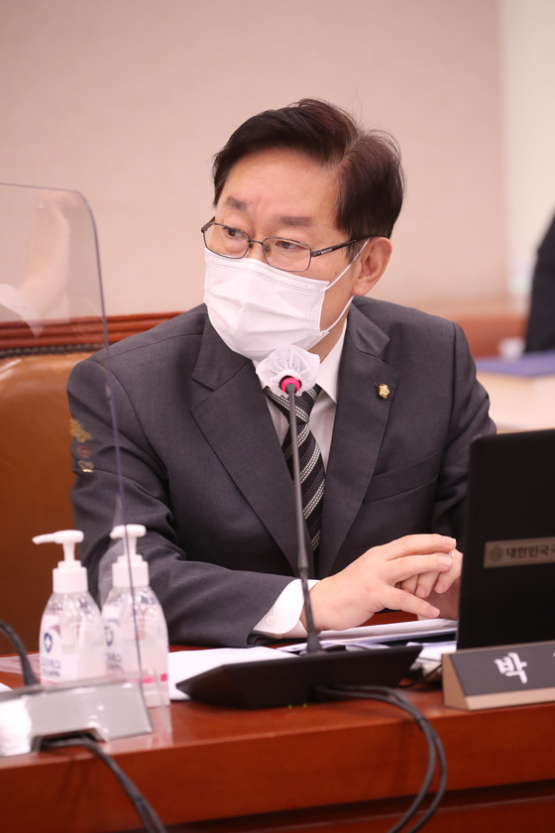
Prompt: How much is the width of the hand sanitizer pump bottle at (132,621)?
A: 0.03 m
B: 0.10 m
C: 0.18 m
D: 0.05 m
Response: D

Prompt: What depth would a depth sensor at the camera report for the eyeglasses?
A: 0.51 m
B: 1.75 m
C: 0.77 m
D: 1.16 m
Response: B

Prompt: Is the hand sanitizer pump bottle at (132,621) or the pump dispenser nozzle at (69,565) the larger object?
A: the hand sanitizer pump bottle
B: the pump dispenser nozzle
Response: A

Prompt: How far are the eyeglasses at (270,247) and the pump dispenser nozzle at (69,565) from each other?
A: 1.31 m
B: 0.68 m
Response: B

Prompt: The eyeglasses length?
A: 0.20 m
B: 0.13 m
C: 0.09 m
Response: A

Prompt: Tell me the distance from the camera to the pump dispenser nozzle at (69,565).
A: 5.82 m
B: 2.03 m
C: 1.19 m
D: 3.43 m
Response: C

